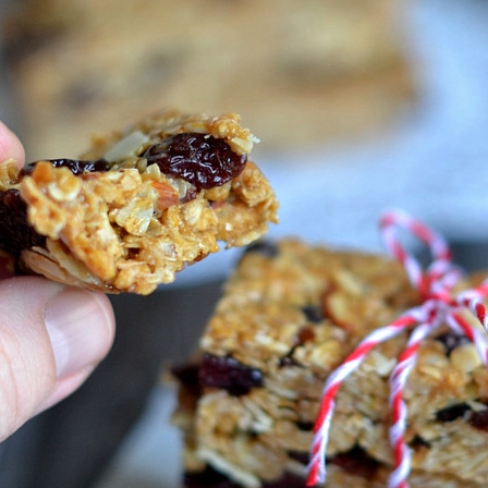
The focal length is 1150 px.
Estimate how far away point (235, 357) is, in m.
0.176
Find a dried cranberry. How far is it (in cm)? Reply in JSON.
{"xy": [196, 159], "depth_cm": 15.9}
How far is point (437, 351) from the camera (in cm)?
17.4
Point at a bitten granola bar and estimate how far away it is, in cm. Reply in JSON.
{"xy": [127, 205], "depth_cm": 15.3}
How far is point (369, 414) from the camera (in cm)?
17.4
